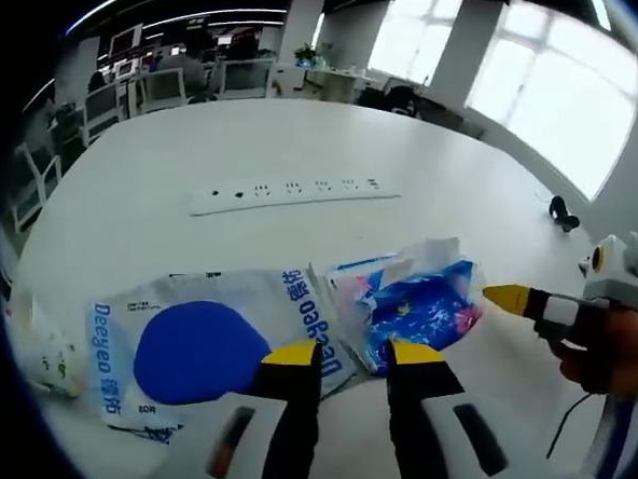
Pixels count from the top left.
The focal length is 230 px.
<question>Pick the nearer of the spot at (511, 87) and the spot at (448, 97). Tell me briefly.</question>
<answer>It looks like the spot at (511, 87) is nearer.</answer>
<question>Work out whether the spot at (351, 302) or the spot at (239, 387) is the more distant one. Tell me briefly.</question>
<answer>The spot at (351, 302) is the farther one.</answer>
<question>Say which is more distant from the camera: the spot at (385, 55) or the spot at (260, 264). Tell me briefly.</question>
<answer>The spot at (385, 55), by depth.</answer>
<question>Estimate the real-world distance between the spot at (448, 97) and the spot at (239, 387). No need to be exact. Tell me briefly.</question>
<answer>Close to 310cm.</answer>
